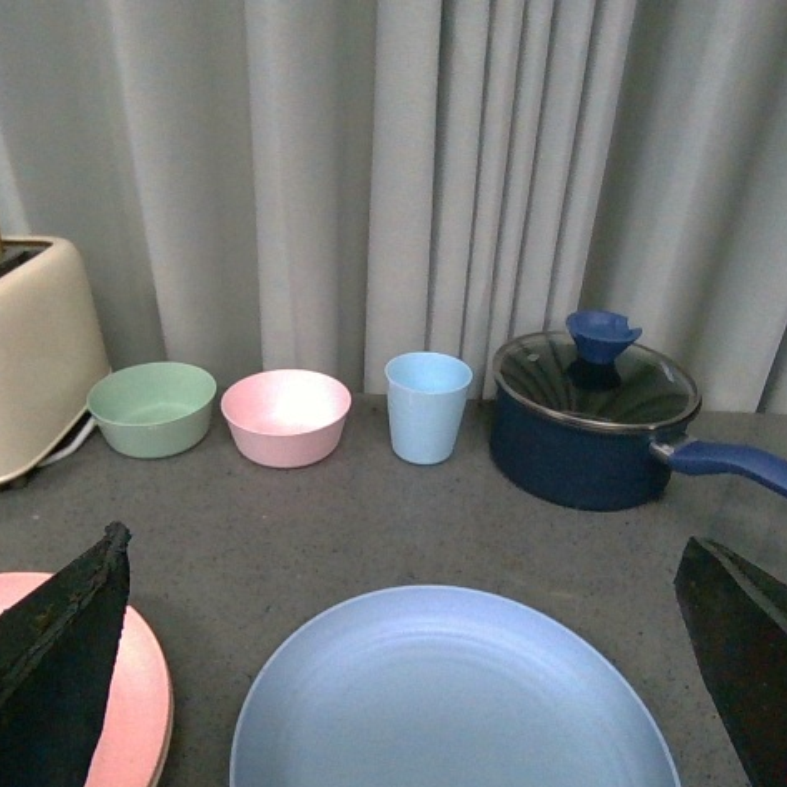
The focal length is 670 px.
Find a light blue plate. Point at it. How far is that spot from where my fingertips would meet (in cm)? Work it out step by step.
Where the fingertips would meet: pixel (395, 556), depth ≈ 10.0 cm
Light blue plate: pixel (430, 691), depth ≈ 39.0 cm
Forward = object depth - fingertip depth = 39.0 - 10.0 = 29.0 cm
Right of the fingertips ≈ 4.3 cm
Down from the fingertips ≈ 14.5 cm
Total distance = sqrt(forward^2 + right^2 + down^2) = sqrt(29.0^2 + 4.3^2 + 14.5^2) = 32.7 cm
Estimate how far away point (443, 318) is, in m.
0.646
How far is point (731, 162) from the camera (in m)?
0.571
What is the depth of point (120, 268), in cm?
69.1
